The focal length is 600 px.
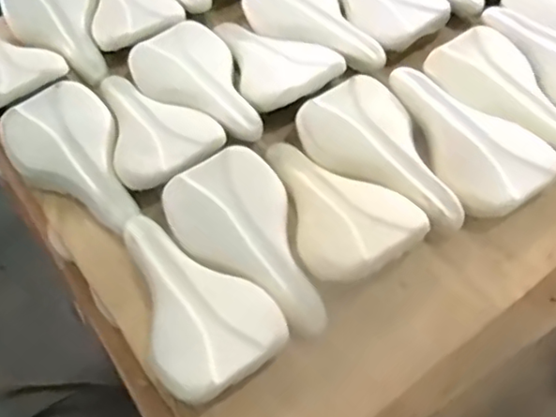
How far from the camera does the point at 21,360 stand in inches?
58.93

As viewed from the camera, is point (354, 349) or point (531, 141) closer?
point (354, 349)

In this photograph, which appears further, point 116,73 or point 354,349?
point 116,73

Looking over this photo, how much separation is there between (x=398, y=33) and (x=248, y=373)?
1.625 ft

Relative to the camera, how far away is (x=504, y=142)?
0.669 m

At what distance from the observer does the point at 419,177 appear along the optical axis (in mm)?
654

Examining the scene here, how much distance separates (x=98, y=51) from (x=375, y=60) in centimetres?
38.3

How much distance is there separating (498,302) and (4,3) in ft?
2.599

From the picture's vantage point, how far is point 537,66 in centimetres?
75.1

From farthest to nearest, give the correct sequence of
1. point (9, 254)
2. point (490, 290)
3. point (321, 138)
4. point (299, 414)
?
point (9, 254) → point (321, 138) → point (490, 290) → point (299, 414)

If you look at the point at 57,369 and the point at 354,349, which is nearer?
the point at 354,349

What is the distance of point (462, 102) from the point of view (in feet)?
2.334

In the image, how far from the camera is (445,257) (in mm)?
648

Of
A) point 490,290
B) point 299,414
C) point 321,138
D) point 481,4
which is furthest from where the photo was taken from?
point 481,4

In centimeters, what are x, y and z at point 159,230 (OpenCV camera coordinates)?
(-12.6, 2.4, 63.7)

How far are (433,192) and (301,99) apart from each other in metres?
0.204

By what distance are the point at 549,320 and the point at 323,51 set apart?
0.433 m

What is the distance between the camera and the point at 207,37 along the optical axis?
0.820 metres

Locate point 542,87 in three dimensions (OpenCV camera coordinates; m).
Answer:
(0.316, -0.144, 0.727)

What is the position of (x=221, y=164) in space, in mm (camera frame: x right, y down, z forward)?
(-62, -48, 660)

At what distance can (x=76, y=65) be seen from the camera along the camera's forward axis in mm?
836

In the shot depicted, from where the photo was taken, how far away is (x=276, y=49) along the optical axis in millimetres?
790

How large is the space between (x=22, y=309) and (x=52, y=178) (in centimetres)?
103.0
